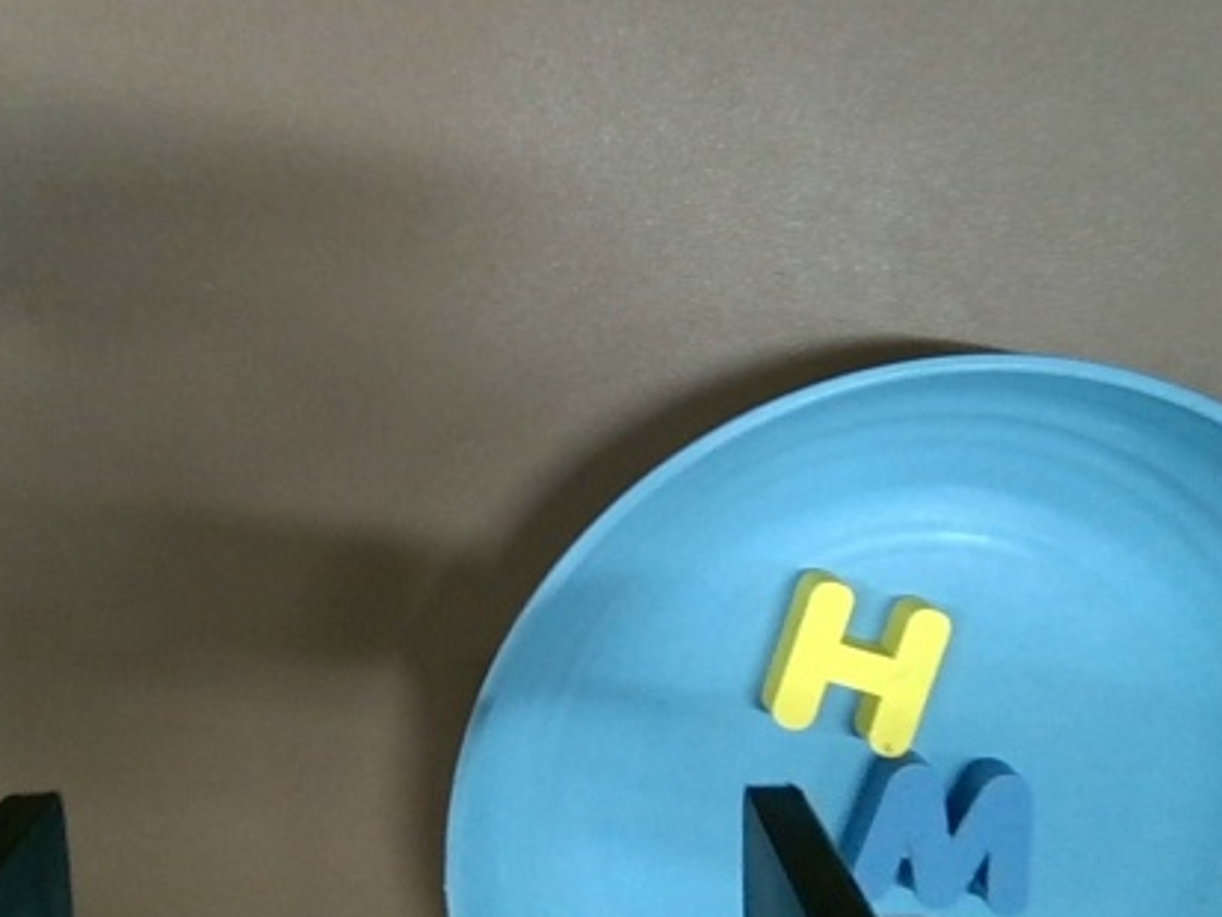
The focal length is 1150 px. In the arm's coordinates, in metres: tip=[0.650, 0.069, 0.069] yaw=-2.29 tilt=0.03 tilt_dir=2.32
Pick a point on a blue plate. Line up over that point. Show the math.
Blue plate: at (1190, 640)
Spot straight below the gripper: (428, 625)
Error right in the picture ≈ 0.156 m
Error up in the picture ≈ -0.004 m
Picture right, in the arm's axes = (cos(yaw), sin(yaw)) = (cos(-2.29), sin(-2.29)) = (-0.659, -0.752)
Picture up, in the arm's axes = (-sin(yaw), cos(yaw)) = (0.752, -0.659)
Move = error right * picture right + error up * picture up = 0.156 * (-0.659, -0.752) + (-0.004) * (0.752, -0.659) = (-0.106, -0.115) m
Target = tip + move = (0.650, 0.069) + (-0.106, -0.115) = (0.544, -0.046) m
Distance to move = sqrt((-0.106)^2 + (-0.115)^2) = 0.156 m
Already lined up (within 0.02 m)? 0.156 >= 0.02, so no
